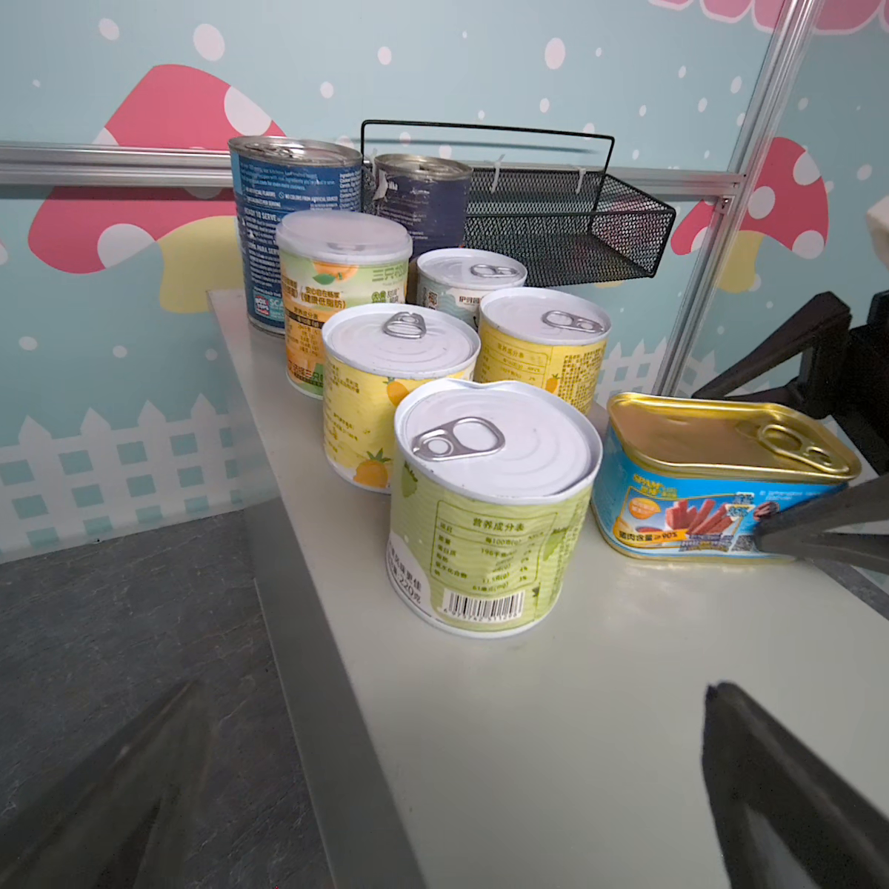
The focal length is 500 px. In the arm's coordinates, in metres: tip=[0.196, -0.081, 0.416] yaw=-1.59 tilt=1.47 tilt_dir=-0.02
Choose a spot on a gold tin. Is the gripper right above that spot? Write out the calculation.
Gold tin: at (708, 467)
Spot straight below the gripper: (429, 861)
Offset right in the image ≈ 0.105 m
Offset up in the image ≈ 0.107 m
Image right, in the arm's axes = (cos(yaw), sin(yaw)) = (cos(-1.59), sin(-1.59)) = (-0.019, -1.000)
Image up, in the arm's axes = (-sin(yaw), cos(yaw)) = (1.000, -0.019)
Move = offset right × image right + offset up × image up = 0.105 × (-0.019, -1.000) + 0.107 × (1.000, -0.019) = (0.105, -0.107) m
Goal = tip + move = (0.196, -0.081) + (0.105, -0.107) = (0.301, -0.188) m
Distance to move = √(0.105² + (-0.107)²) = 0.150 m
Lined up (within 0.02 m)? 0.150 ≥ 0.02, so no
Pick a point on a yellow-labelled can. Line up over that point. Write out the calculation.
Yellow-labelled can: at (541, 328)
Spot straight below the gripper: (429, 861)
Offset right in the image ≈ 0.049 m
Offset up in the image ≈ 0.201 m
Image right, in the arm's axes = (cos(yaw), sin(yaw)) = (cos(-1.59), sin(-1.59)) = (-0.019, -1.000)
Image up, in the arm's axes = (-sin(yaw), cos(yaw)) = (1.000, -0.019)
Move = offset right × image right + offset up × image up = 0.049 × (-0.019, -1.000) + 0.201 × (1.000, -0.019) = (0.200, -0.053) m
Goal = tip + move = (0.196, -0.081) + (0.200, -0.053) = (0.396, -0.134) m
Distance to move = √(0.200² + (-0.053)²) = 0.207 m
Lined up already (within 0.02 m)? 0.207 ≥ 0.02, so no
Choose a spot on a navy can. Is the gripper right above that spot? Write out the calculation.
Navy can: at (289, 174)
Spot straight below the gripper: (429, 861)
Offset right in the image ≈ -0.102 m
Offset up in the image ≈ 0.281 m
Image right, in the arm's axes = (cos(yaw), sin(yaw)) = (cos(-1.59), sin(-1.59)) = (-0.019, -1.000)
Image up, in the arm's axes = (-sin(yaw), cos(yaw)) = (1.000, -0.019)
Move = offset right × image right + offset up × image up = -0.102 × (-0.019, -1.000) + 0.281 × (1.000, -0.019) = (0.283, 0.097) m
Goal = tip + move = (0.196, -0.081) + (0.283, 0.097) = (0.479, 0.016) m
Distance to move = √(0.283² + 0.097²) = 0.299 m
Lined up (within 0.02 m)? 0.299 ≥ 0.02, so no
